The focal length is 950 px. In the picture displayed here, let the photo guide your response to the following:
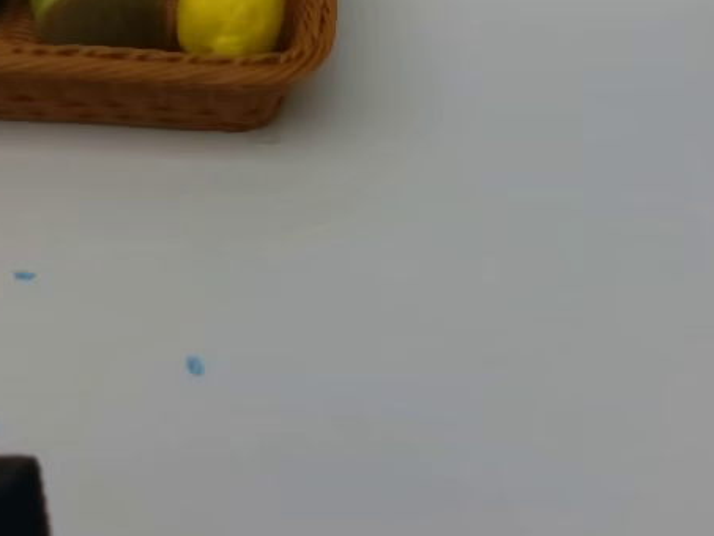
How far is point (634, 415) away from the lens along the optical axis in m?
0.439

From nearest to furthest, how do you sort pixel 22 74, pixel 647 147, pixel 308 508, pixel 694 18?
1. pixel 308 508
2. pixel 22 74
3. pixel 647 147
4. pixel 694 18

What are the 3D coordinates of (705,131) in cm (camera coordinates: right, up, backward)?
(21.2, 8.3, -57.6)

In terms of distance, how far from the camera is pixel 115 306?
464 mm

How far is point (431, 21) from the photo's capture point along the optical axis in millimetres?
636

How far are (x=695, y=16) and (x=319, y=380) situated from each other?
0.402 meters

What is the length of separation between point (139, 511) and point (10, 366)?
97 millimetres

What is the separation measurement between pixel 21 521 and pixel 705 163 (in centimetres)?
51.6

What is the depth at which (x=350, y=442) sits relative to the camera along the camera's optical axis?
0.422m

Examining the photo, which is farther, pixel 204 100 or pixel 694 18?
pixel 694 18

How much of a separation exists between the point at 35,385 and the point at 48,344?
0.022 meters

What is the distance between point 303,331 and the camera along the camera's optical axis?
1.509 ft

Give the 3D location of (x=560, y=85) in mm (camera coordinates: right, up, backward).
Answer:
(129, 115, -598)

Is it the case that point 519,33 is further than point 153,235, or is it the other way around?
point 519,33

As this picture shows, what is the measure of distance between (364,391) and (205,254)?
115mm

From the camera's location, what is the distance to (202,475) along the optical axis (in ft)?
1.340

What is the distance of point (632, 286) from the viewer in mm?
491

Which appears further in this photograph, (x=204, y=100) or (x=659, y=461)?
(x=204, y=100)

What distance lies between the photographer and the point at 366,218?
51.2 cm

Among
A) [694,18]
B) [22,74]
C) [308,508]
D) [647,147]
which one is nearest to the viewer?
[308,508]

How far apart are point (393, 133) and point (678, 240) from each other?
0.172 m

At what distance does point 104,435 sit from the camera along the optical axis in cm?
41.8

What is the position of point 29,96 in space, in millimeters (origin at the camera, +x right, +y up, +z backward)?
(-175, 91, -515)
